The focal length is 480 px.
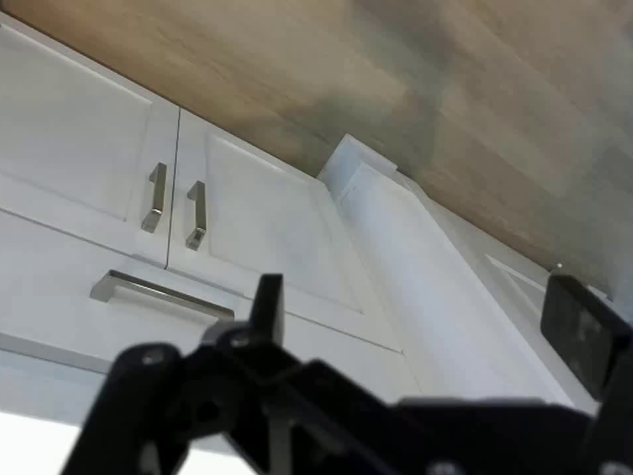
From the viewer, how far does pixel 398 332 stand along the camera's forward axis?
796 millimetres

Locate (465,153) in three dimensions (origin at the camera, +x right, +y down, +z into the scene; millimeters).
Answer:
(415, -235, 1347)

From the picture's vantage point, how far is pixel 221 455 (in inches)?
16.21

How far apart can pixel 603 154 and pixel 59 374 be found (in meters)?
1.535

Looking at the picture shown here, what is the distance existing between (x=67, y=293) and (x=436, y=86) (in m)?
1.031

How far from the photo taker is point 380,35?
3.698ft

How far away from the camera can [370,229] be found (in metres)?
1.055

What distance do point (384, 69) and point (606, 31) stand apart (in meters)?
0.585

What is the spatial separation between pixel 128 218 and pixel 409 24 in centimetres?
83.4

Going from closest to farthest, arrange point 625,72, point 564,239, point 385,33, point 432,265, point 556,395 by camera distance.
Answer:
point 556,395
point 432,265
point 385,33
point 625,72
point 564,239

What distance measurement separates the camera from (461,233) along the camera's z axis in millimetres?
1260

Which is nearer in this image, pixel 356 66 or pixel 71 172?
pixel 71 172

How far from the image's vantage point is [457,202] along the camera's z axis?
56.74 inches

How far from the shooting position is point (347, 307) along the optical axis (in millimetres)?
763

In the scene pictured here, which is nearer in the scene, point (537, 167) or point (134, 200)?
point (134, 200)

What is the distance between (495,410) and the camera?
0.094 meters

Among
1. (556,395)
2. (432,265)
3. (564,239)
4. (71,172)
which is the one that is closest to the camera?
(71,172)

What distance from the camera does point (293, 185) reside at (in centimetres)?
107.3

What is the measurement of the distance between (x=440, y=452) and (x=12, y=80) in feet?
2.774

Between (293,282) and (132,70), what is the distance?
0.671m

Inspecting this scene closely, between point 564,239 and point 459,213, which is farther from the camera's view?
point 564,239

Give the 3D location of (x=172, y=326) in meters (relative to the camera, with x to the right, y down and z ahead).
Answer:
(-0.149, 0.093, 0.503)

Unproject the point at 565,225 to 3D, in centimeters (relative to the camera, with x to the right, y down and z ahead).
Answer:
(81.3, -4.0, 157.4)
